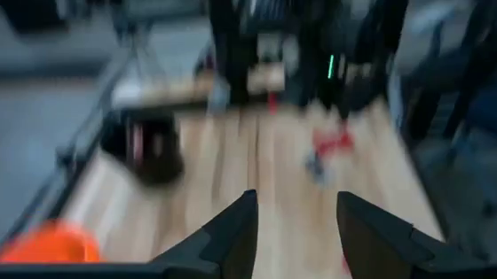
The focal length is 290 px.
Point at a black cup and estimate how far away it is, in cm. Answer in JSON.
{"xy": [140, 135], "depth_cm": 61.6}
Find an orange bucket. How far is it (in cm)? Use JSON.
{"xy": [58, 244], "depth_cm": 44.8}
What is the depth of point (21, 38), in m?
3.67
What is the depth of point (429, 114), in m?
0.76
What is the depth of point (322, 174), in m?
0.58
